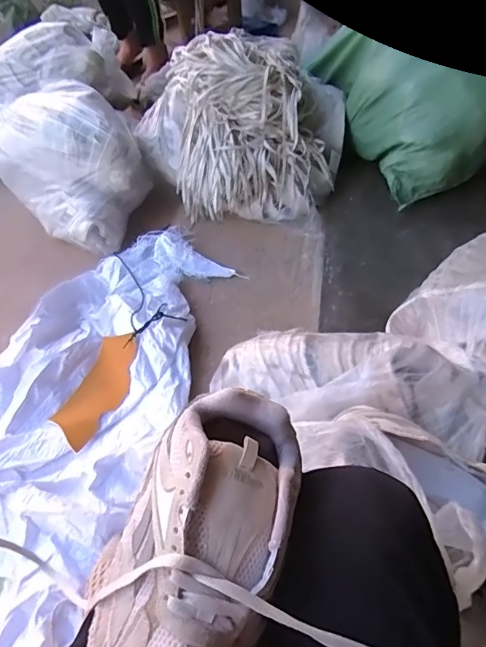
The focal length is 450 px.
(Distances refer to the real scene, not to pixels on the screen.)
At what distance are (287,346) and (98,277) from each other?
56.1cm

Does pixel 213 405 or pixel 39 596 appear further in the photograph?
pixel 39 596

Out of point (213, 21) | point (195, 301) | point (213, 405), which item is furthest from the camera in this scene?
point (213, 21)

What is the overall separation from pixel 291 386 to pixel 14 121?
1034mm

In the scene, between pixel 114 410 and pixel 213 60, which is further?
pixel 213 60

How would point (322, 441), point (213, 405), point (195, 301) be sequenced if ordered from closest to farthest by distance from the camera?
point (213, 405) < point (322, 441) < point (195, 301)

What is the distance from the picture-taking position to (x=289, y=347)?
76.6 centimetres

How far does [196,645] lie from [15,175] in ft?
4.26

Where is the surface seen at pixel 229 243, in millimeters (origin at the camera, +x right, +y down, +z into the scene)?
(-35, -205, 1159)

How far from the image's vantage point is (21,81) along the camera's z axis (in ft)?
4.42

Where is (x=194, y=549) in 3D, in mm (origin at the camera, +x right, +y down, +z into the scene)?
(-31, 145, 291)

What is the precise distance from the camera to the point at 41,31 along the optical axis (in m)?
1.34

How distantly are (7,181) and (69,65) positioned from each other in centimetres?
40.5

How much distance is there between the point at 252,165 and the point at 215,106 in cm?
17.1

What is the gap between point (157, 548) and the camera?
29.8cm

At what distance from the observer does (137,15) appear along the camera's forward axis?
5.248 ft

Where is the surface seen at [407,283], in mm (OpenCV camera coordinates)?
(360, -87, 988)

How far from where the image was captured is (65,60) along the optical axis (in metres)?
1.35

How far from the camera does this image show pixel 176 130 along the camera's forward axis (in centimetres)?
116.5

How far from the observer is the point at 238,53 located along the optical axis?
110.4 centimetres

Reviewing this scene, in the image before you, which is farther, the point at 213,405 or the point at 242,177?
the point at 242,177

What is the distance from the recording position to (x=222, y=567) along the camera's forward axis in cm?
28.8

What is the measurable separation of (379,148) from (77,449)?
100.2 centimetres
